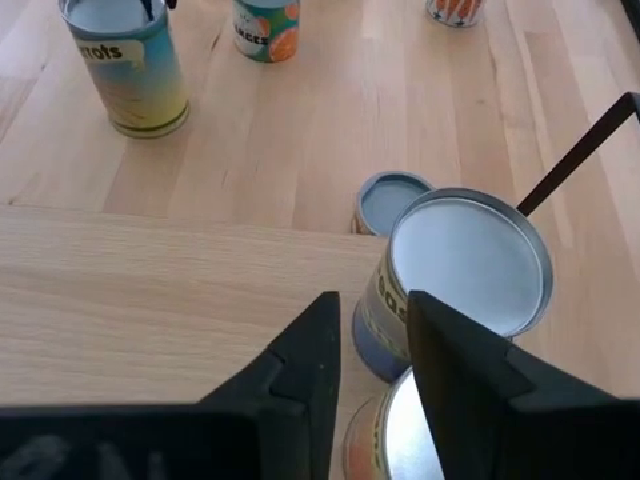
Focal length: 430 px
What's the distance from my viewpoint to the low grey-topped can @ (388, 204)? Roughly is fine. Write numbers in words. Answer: thirteen inches
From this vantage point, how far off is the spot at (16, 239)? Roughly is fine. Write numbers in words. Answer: ten inches
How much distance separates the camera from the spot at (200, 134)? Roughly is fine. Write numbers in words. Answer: fifteen inches
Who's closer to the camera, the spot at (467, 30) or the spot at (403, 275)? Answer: the spot at (403, 275)
